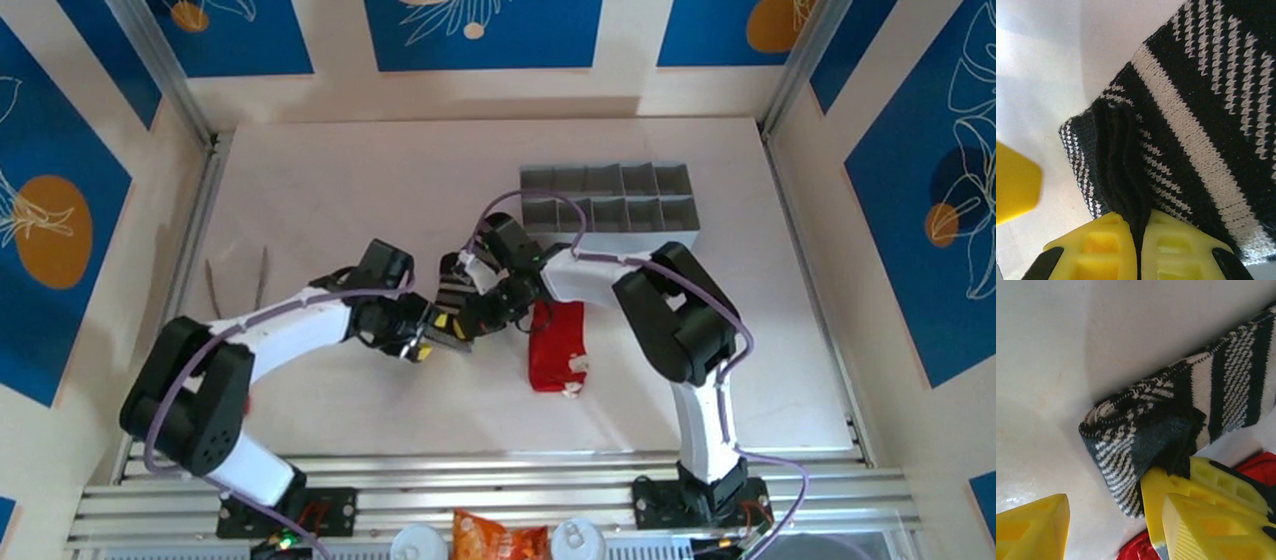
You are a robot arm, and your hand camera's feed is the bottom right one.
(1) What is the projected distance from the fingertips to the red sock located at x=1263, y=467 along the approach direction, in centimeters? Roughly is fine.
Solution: 12 centimeters
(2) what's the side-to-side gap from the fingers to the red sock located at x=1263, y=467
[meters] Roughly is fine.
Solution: Right by 0.15 meters
